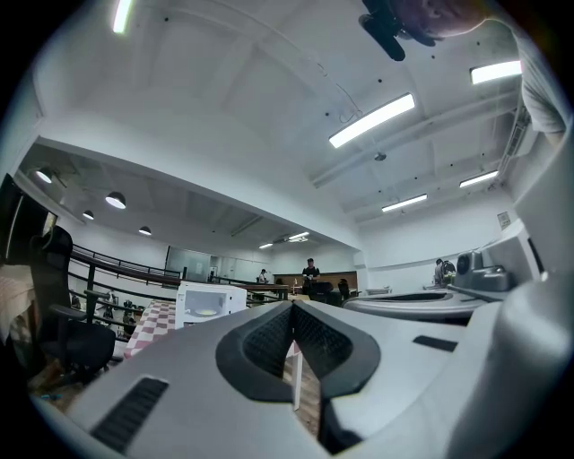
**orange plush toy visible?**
No.

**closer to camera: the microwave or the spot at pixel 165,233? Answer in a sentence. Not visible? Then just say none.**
Between the microwave and the spot at pixel 165,233, the lens is nearest to the microwave.

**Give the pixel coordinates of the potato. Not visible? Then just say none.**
none

